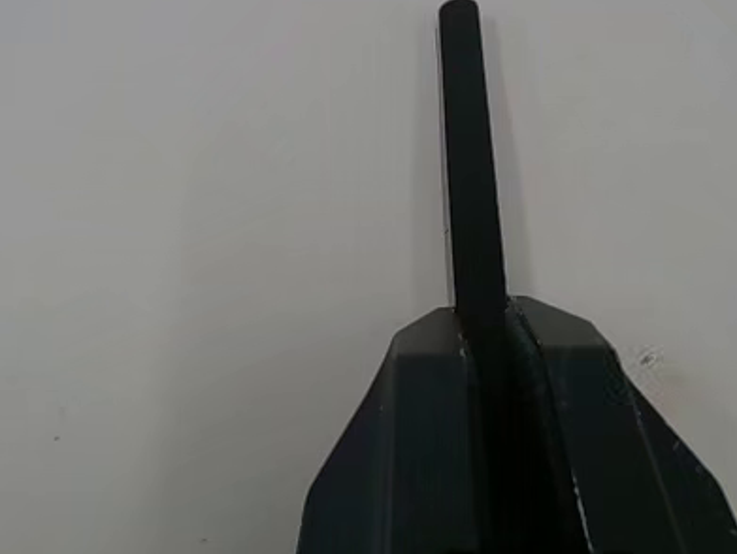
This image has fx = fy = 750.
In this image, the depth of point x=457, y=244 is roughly 4.2 in.
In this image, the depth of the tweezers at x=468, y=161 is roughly 4.7 in.
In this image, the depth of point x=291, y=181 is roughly 4.9 in.
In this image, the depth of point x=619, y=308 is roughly 4.2 in.
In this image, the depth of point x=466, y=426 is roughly 2.6 in.
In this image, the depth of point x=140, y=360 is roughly 4.3 in.
